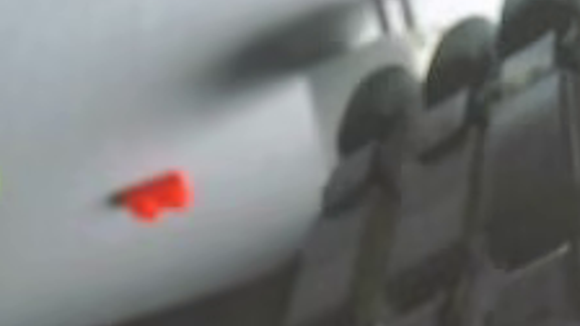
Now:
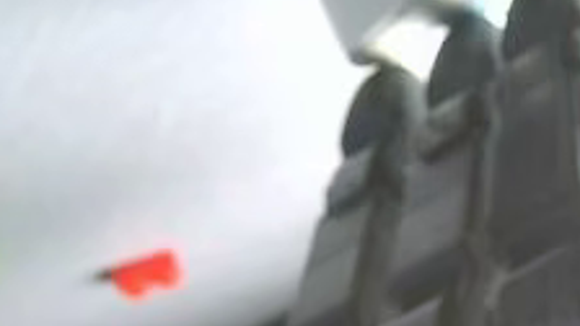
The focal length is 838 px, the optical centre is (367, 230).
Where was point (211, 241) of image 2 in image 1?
[217, 162]
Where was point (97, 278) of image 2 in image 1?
[108, 201]
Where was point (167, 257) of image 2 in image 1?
[175, 180]
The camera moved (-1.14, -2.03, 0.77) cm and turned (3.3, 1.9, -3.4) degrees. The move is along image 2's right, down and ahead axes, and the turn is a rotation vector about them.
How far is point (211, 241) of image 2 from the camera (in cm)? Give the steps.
Same point in image 1: (217, 162)
Lens distortion: small
Without the rotation = (217, 162) rotated by (-3.3, -1.9, 3.4) degrees = (192, 200)
Shift in y = 200 - 241 = -41 px
Pixels from centre = 200 - 230 = -30 px
Depth = (focal length * move down - pixels from centre * move ahead) / shift = (838 * (-2.03) - (-30) * 0.77) / (-41) = (-1701.14 - (-23.1)) / (-41) = -1678.04 / (-41) = 40.9 cm
